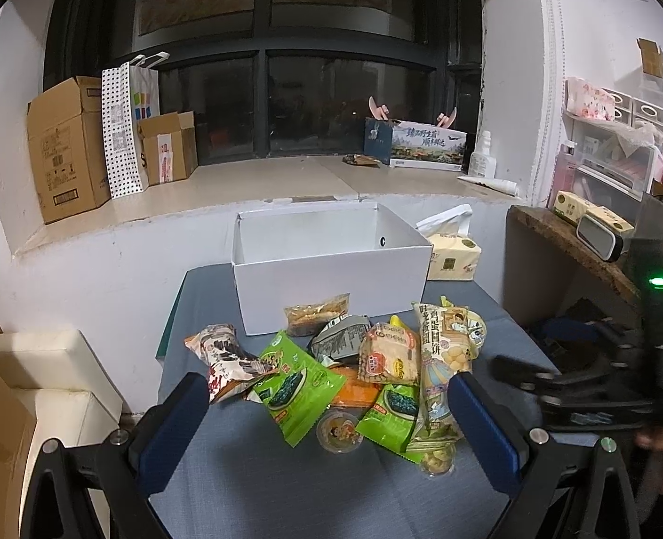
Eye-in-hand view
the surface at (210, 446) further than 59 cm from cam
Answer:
No
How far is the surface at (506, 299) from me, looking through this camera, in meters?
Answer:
0.921
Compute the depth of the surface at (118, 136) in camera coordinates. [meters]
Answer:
0.579
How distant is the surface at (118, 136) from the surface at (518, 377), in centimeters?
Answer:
94.1
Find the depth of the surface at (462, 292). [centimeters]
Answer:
52.1
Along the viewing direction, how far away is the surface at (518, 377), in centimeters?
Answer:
14.7
